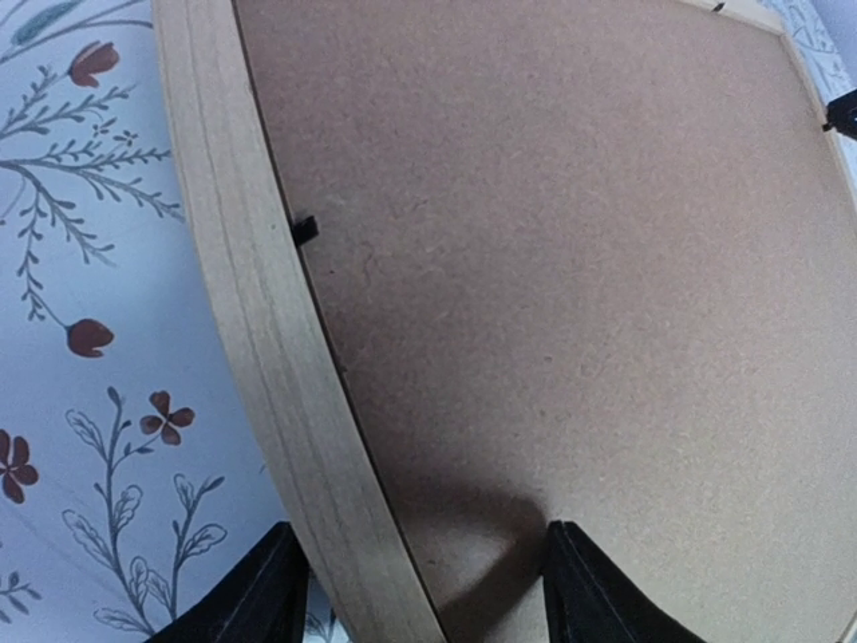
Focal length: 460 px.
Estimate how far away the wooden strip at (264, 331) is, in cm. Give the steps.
Physical span ~ 1.8 cm
Opposite edges: (223, 346), (316, 314)
Span in the image = sqrt((316 - 223)**2 + (346 - 314)**2) = 98 px
Distance from the camera = focal length * physical span / span in the image = 460 * 1.8 / 98 = 8.4 cm
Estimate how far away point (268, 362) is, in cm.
7.6
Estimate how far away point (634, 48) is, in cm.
13.1
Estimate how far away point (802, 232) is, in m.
0.15
